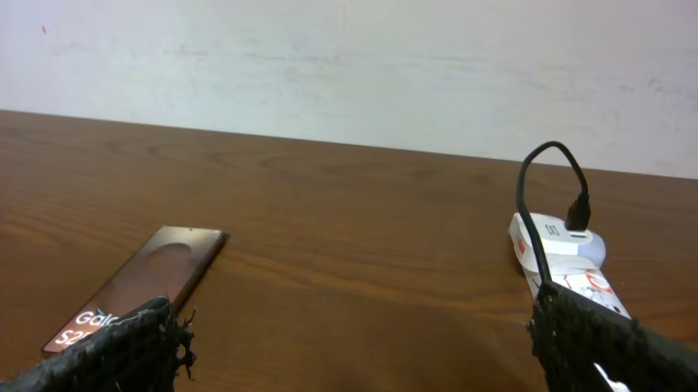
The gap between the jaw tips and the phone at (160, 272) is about 29 centimeters.
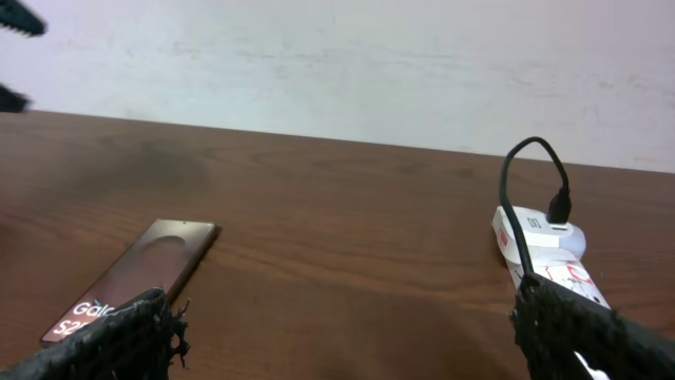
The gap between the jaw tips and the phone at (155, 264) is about 29 centimeters.
